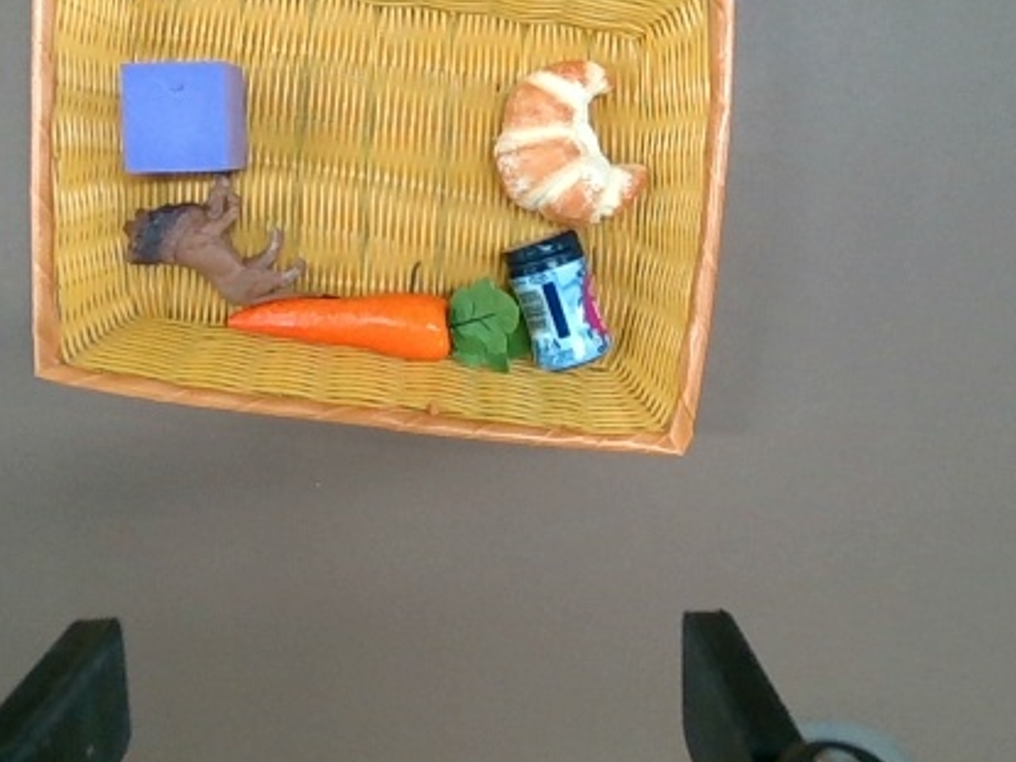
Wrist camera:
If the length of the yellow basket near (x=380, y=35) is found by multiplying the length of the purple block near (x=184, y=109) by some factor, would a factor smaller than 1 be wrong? yes
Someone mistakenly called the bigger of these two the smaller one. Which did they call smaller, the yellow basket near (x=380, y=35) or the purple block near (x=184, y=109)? the yellow basket
